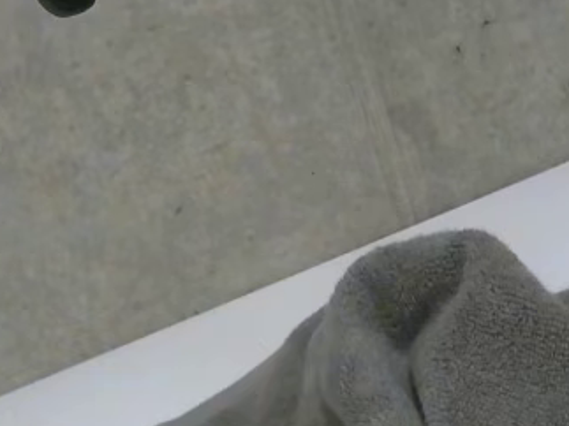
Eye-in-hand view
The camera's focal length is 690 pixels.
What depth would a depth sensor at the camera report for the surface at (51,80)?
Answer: 601mm
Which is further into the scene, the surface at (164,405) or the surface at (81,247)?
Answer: the surface at (81,247)
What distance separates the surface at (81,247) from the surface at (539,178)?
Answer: 452mm
